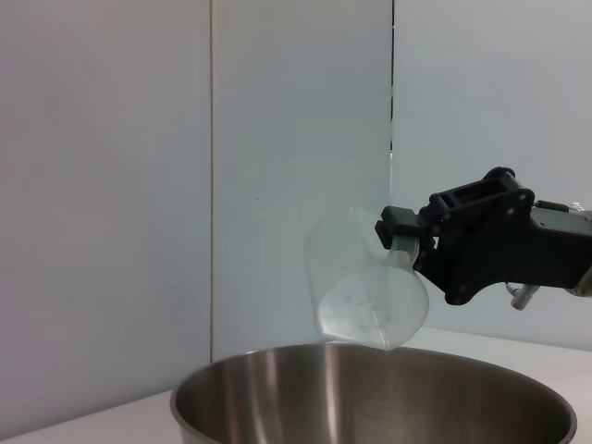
The point at (283, 156) from the point at (541, 15), distance? Answer in cm. Answer in a sentence.
Between the point at (283, 156) and the point at (541, 15), the distance is 41.3 centimeters.

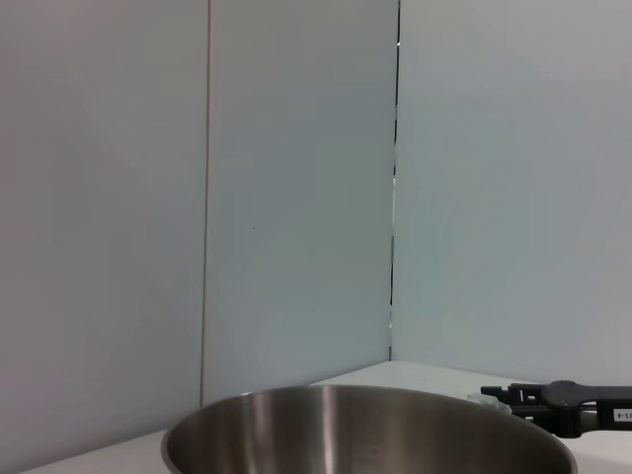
The point at (506, 272) from the point at (125, 267), distance? Answer in cm. Answer in a sentence.
Between the point at (506, 272) and the point at (125, 267), the distance is 52.9 centimeters.

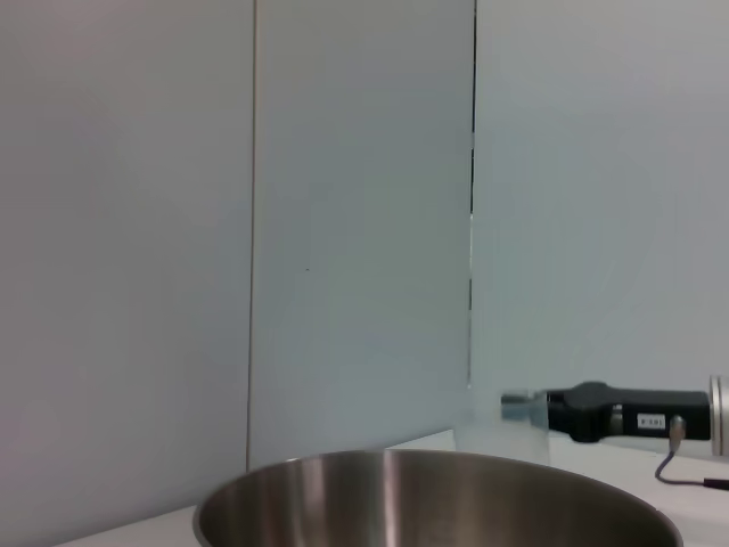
The point at (182, 38) from the point at (302, 468), distance? Answer in cm. Answer in a sentence.
Between the point at (182, 38) and the point at (302, 468), the distance is 37.5 centimeters.

